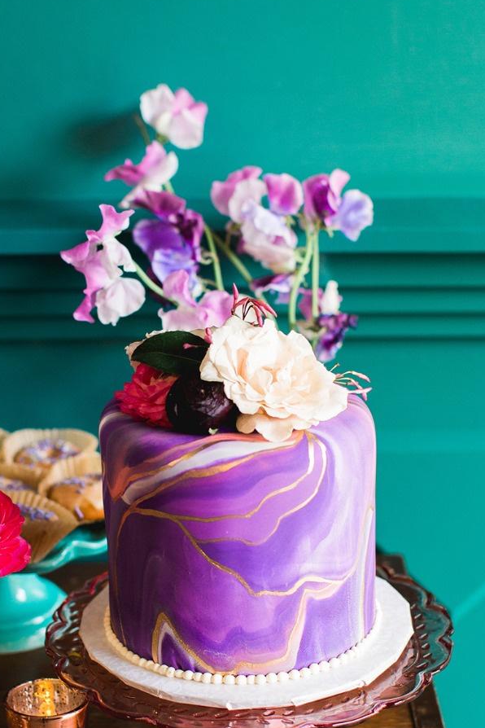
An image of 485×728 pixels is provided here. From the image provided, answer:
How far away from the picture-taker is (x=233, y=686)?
2.60 feet

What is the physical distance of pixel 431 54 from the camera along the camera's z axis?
1278 millimetres

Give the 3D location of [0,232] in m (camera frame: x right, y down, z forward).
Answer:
(-0.29, -0.16, 1.24)

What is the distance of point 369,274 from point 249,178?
0.20 metres

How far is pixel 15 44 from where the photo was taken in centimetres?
126

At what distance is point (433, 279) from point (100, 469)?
0.46 m

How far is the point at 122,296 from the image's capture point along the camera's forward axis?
1.06 m

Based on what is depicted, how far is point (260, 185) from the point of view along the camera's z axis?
1176mm

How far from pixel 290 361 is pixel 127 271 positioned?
53cm

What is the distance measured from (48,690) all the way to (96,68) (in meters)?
0.74

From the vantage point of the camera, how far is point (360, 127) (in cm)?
128

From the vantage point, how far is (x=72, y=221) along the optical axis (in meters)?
1.28

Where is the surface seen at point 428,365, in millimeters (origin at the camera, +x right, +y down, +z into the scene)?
(233, 2, 1327)

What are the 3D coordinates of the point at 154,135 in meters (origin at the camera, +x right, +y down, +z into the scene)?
(-0.11, -0.27, 1.28)

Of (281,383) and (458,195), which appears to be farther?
(458,195)

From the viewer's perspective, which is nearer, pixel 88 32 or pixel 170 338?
pixel 170 338

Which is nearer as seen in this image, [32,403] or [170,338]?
[170,338]

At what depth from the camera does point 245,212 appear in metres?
1.17

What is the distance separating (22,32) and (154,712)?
84cm

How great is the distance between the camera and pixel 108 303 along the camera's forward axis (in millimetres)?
1062

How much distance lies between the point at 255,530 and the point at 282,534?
2cm
